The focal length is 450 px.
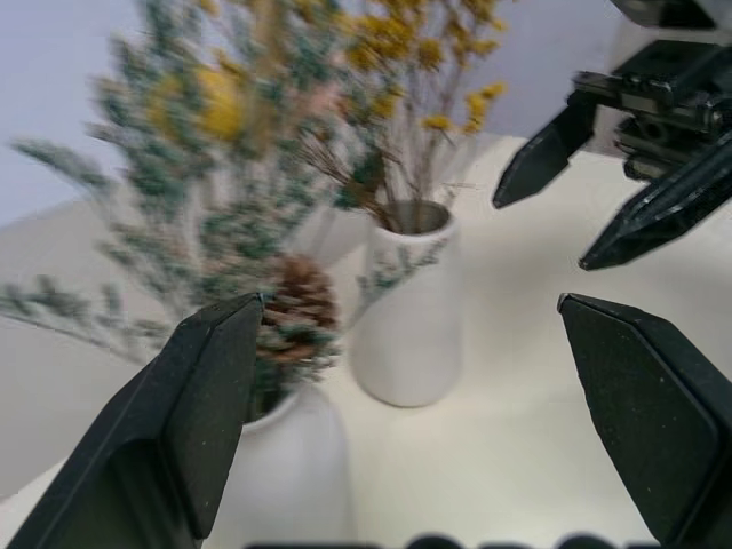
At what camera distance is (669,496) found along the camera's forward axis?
6.7 cm

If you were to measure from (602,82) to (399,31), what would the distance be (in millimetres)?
92

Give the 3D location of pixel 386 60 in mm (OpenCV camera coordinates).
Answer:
(8, -100, 206)

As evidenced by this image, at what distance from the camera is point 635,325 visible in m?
0.08

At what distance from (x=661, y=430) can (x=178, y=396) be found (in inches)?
2.86

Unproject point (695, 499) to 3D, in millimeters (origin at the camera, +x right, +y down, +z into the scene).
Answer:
(46, 31, 62)

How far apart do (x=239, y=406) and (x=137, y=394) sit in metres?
0.03

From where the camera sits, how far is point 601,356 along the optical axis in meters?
0.09

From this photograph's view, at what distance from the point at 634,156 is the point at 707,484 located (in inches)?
7.51

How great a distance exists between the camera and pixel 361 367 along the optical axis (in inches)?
12.42

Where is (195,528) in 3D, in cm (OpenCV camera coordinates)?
(-2.6, 3.8, 6.8)

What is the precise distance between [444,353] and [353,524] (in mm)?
120

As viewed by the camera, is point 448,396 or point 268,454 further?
point 448,396

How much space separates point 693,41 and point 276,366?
21.1cm

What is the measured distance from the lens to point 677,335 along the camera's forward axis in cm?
7.5

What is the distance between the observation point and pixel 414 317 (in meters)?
0.28

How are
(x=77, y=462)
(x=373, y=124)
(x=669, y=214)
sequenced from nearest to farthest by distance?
(x=77, y=462)
(x=669, y=214)
(x=373, y=124)

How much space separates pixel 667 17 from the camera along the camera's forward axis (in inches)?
7.24

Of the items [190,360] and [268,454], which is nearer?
[190,360]

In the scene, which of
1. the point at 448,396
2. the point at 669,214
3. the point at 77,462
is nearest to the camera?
the point at 77,462

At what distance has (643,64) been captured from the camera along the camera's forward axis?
0.19 m

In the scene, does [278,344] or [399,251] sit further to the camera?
[399,251]

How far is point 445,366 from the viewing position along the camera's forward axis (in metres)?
0.32
